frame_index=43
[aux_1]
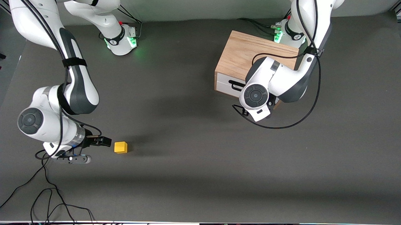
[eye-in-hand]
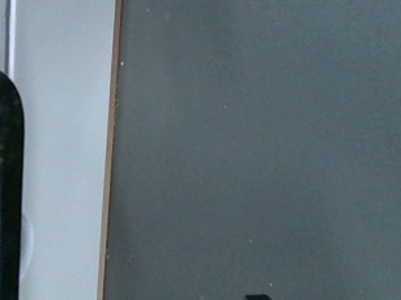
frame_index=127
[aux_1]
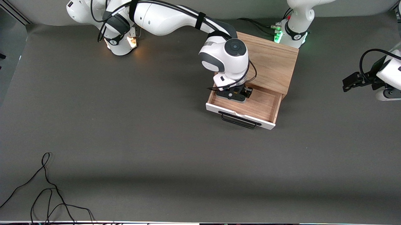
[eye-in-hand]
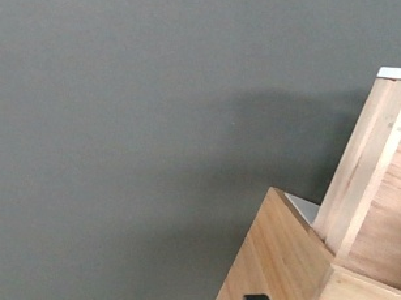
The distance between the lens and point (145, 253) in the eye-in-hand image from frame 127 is 596 mm.
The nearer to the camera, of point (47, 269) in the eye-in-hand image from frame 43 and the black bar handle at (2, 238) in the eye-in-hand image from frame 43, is the black bar handle at (2, 238) in the eye-in-hand image from frame 43.
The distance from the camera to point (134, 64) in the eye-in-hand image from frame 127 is 544 mm.
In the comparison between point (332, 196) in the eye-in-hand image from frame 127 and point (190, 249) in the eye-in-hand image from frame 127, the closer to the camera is point (332, 196) in the eye-in-hand image from frame 127.
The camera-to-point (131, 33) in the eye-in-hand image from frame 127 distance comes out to 536 mm.
